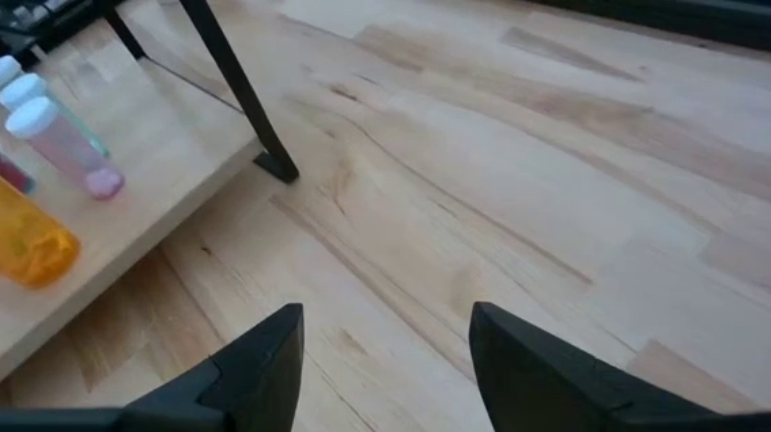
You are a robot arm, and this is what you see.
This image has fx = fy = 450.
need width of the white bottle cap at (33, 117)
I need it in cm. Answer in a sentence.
Edge to edge, the white bottle cap at (33, 117) spans 2.6 cm.
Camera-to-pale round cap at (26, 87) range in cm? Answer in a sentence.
In this image, the depth of the pale round cap at (26, 87) is roughly 25.8 cm.
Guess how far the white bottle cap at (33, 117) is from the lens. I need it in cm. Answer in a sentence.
From where the picture was taken, the white bottle cap at (33, 117) is about 23.5 cm away.
